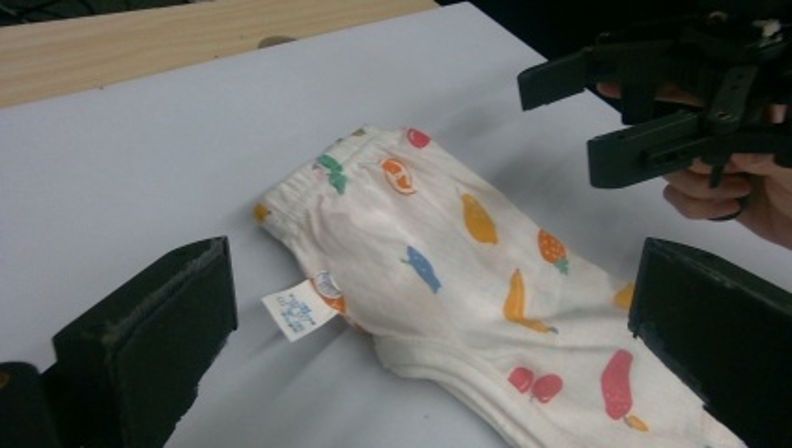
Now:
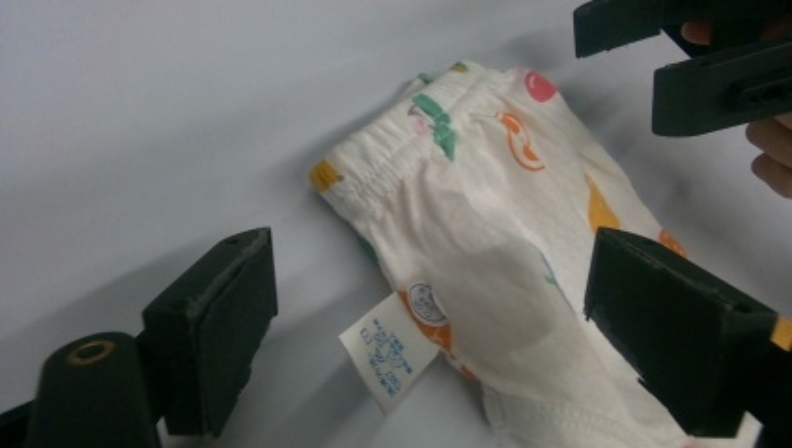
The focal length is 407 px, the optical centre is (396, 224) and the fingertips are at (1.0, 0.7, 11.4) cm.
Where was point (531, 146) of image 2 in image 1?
[408, 179]
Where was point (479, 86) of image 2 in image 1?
[367, 144]
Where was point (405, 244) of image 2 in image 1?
[313, 249]
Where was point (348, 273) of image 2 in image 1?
[284, 276]
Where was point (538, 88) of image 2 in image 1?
[417, 139]
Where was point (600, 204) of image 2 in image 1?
[478, 215]
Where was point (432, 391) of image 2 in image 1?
[342, 347]
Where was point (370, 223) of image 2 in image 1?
[291, 238]
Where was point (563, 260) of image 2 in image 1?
[441, 255]
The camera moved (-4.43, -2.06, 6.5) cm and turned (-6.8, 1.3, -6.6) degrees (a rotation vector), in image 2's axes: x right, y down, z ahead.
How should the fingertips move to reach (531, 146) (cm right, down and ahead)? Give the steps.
Same point in image 1: (408, 179)
Lens distortion: small
With the camera's turn undone = (408, 179) rotated by (6.8, -1.3, 6.6) degrees = (407, 131)
Disparity in x = 407 − 531 = -124 px
Pixels from centre = 407 − 396 = 11 px
Depth = (focal length × move right − pixels from centre × move ahead) / disparity = (407 × (-4.43) − 11 × 6.5) / (-124) = (-1803.01 − 71.5) / (-124) = -1874.51 / (-124) = 15.1 cm
Right of the camera = (x − centre x) × depth / focal length = (531 − 396) × 15.1 / 407 = 5.0 cm
Down from the camera = (y − centre y) × depth / focal length = (146 − 224) × 15.1 / 407 = -2.9 cm
From the fingertips = (right, down, depth) − fingertips = (5.0, -2.9, 15.1) − (1.0, 0.7, 11.4) = (4.0, -3.6, 3.7) cm
Between the fingers? no
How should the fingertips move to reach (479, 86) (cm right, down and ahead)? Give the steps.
Same point in image 1: (367, 144)
Lens distortion: small
With the camera's turn undone = (367, 144) rotated by (6.8, -1.3, 6.6) degrees = (369, 89)
Disparity in x = 369 − 479 = -110 px
Pixels from centre = 369 − 396 = -27 px
Depth = (focal length × move right − pixels from centre × move ahead) / disparity = (407 × (-4.43) − (-27) × 6.5) / (-110) = (-1803.01 − (-175.5)) / (-110) = -1627.51 / (-110) = 14.8 cm
Right of the camera = (x − centre x) × depth / focal length = (479 − 396) × 14.8 / 407 = 3.0 cm
Down from the camera = (y − centre y) × depth / focal length = (86 − 224) × 14.8 / 407 = -5.0 cm
From the fingertips = (right, down, depth) − fingertips = (3.0, -5.0, 14.8) − (1.0, 0.7, 11.4) = (2.0, -5.7, 3.4) cm
Between the fingers? no
